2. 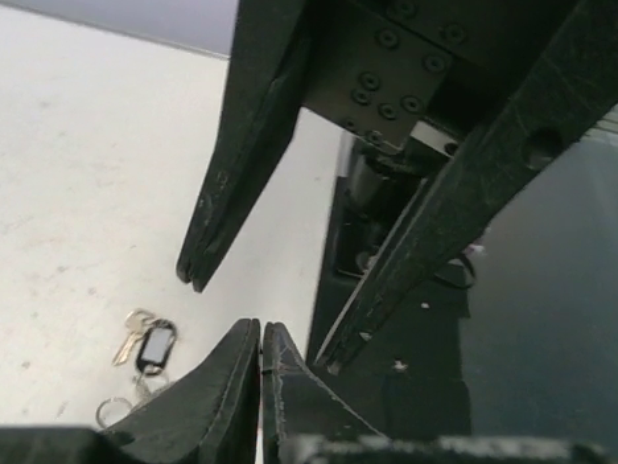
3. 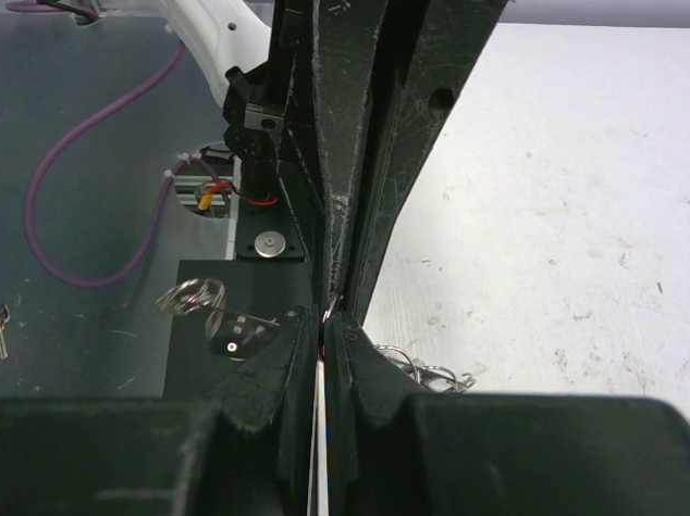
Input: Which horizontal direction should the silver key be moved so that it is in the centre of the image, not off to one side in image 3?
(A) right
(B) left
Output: A
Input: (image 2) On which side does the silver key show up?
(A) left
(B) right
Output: A
